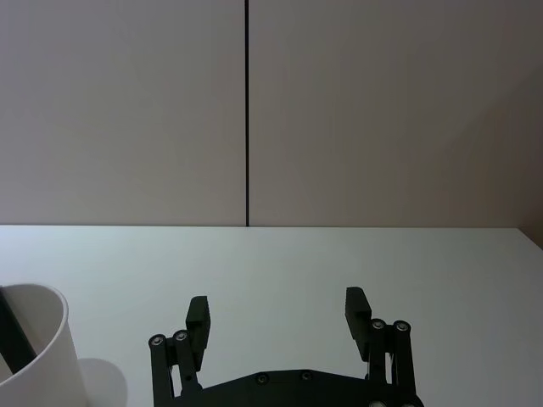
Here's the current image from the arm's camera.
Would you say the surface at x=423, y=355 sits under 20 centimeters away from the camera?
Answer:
No
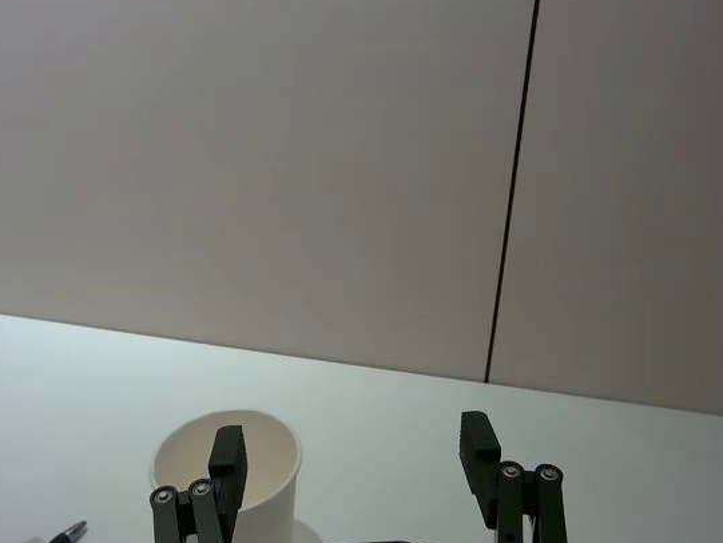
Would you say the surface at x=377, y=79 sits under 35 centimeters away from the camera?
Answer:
No
